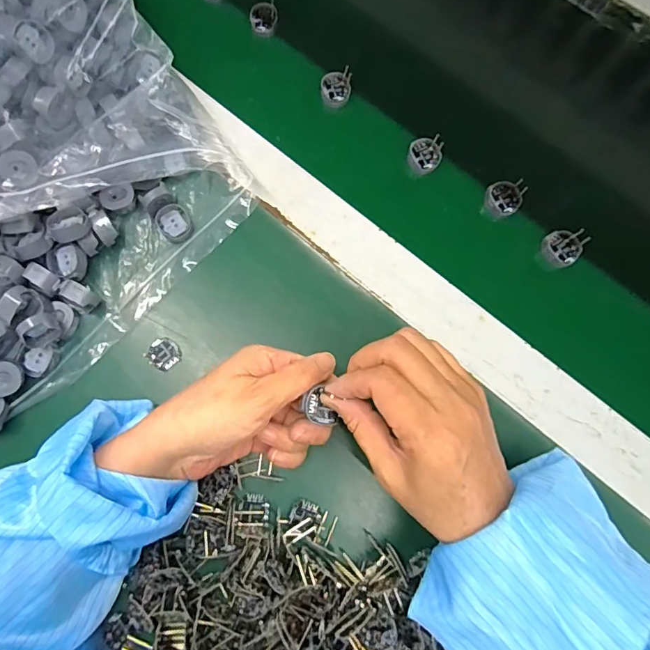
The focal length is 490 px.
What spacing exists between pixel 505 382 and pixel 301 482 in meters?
0.17

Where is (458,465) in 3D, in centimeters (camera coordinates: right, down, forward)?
(6.6, 7.0, 25.7)

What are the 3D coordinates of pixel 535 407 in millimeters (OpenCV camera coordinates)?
(156, 60, 383)

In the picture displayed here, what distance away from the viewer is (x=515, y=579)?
263mm

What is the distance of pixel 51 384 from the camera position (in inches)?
14.18

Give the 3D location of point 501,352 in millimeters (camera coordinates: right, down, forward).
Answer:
(135, 20, 390)

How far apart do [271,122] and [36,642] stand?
41.6 centimetres

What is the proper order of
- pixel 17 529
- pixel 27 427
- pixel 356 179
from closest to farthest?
pixel 17 529 < pixel 27 427 < pixel 356 179

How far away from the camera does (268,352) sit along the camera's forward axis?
31.8 centimetres

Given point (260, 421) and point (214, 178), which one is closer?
point (260, 421)

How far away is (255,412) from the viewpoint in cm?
29.3

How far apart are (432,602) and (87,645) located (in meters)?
0.21

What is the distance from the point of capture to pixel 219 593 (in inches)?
13.56

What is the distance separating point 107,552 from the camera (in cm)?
29.3

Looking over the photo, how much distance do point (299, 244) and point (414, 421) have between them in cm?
18.8

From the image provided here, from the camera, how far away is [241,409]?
0.949ft

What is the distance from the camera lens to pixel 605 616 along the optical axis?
256 millimetres

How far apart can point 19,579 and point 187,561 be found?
0.10 metres

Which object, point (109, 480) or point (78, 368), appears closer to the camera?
point (109, 480)

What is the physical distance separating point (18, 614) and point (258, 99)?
0.42 metres

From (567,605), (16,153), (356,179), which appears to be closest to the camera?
(567,605)

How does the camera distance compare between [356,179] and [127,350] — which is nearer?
[127,350]

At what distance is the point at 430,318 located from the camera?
39.2 cm
